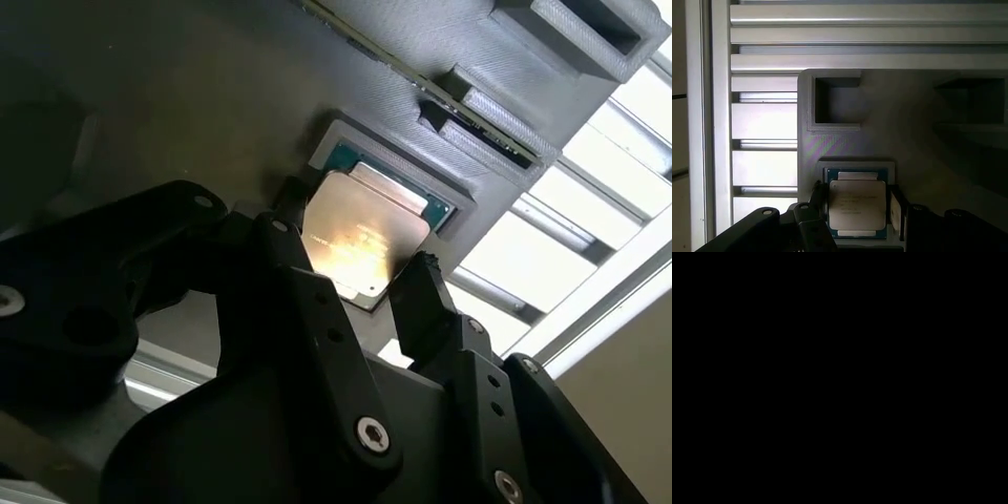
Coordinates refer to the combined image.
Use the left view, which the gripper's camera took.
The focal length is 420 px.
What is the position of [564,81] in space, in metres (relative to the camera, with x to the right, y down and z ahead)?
(0.073, -0.054, 0.130)

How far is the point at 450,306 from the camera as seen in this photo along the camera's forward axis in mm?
131

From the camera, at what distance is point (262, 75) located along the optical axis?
0.130 metres

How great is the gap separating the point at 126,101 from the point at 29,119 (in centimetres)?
2.7

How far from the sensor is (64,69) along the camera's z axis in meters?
0.128

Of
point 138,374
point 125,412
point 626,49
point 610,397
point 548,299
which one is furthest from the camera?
point 610,397

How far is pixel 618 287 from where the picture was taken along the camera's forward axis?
0.184 metres

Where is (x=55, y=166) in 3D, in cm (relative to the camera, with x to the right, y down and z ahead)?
(-9.2, -2.8, 13.6)

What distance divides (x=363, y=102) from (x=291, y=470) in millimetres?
111

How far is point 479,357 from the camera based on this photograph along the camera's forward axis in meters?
0.098

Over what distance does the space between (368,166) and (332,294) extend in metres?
0.056

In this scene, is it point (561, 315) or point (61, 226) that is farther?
point (561, 315)

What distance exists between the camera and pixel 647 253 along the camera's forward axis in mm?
175

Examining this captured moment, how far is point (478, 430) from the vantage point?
0.075 meters

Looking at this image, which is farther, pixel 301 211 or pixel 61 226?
pixel 301 211

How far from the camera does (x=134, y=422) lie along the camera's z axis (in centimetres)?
6.2

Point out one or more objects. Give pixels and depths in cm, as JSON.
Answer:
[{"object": "cpu", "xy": [363, 236], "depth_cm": 14.6}]

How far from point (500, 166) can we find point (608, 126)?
59mm
